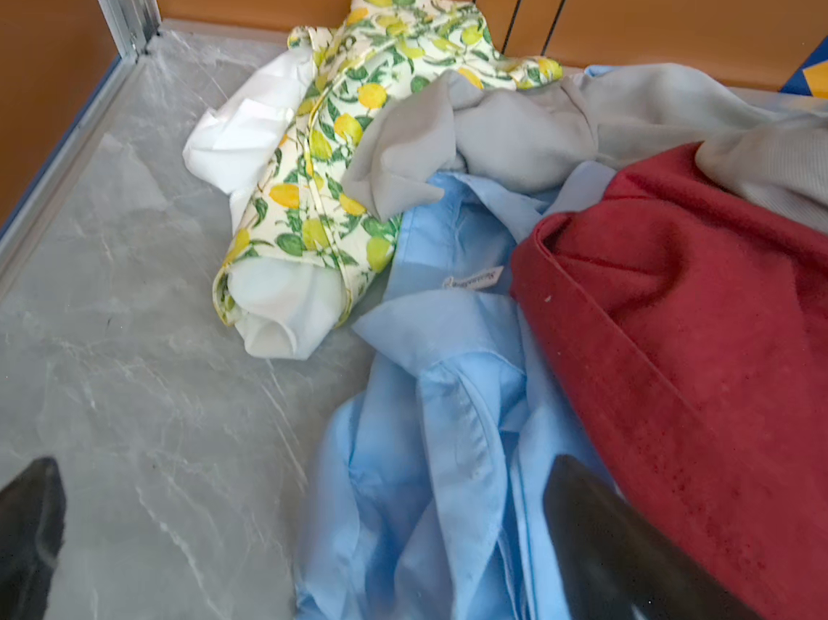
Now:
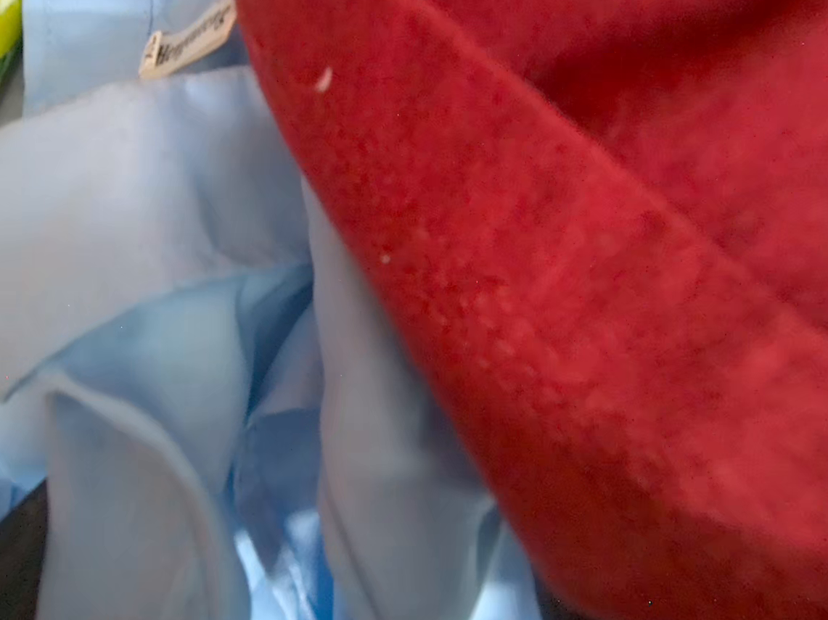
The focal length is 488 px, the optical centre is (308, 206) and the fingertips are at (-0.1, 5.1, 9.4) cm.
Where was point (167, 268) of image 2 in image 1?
[480, 344]
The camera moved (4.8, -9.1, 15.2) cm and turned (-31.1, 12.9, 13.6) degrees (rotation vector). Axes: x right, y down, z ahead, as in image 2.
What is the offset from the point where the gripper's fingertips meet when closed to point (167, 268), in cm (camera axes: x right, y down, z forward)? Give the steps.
In image 1: (480, 344)
Lens distortion: small, but non-square pixels can throw off triangulation
Depth by eye ≈ 8.1 cm
Right of the camera = (x - centre x) · depth / focal length = (167 - 308) · 8.1 / 488 = -2.3 cm
Down from the camera = (y - centre y) · depth / focal length = (268 - 206) · 8.1 / 488 = 1.0 cm
Offset = (right, down, depth) - fingertips = (-2.3, 1.0, 8.1) - (-0.1, 5.1, 9.4) = (-2.2, -4.1, -1.3) cm
Between the fingers? no
